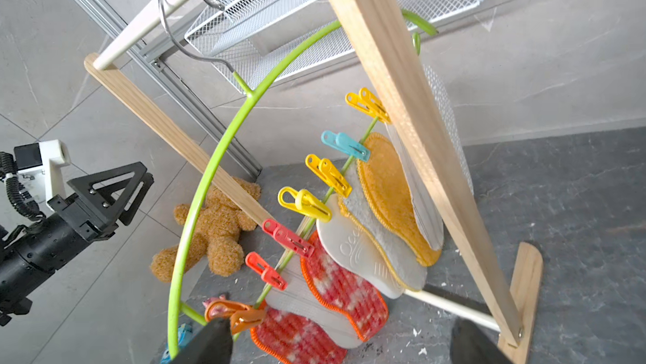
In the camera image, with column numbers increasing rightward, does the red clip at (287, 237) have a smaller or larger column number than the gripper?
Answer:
smaller
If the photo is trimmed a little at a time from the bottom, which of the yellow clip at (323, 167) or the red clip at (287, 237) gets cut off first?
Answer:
the red clip
